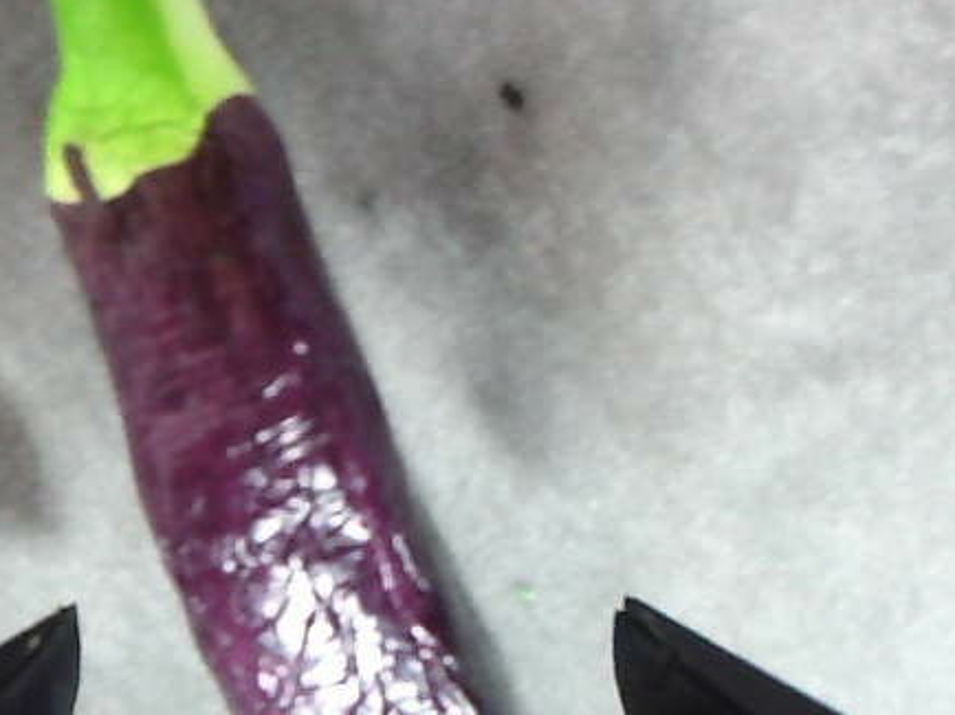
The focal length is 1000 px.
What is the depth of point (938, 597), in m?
0.179
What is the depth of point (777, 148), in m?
0.149
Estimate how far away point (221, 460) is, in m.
0.121
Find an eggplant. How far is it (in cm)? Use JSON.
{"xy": [298, 566], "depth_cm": 12.5}
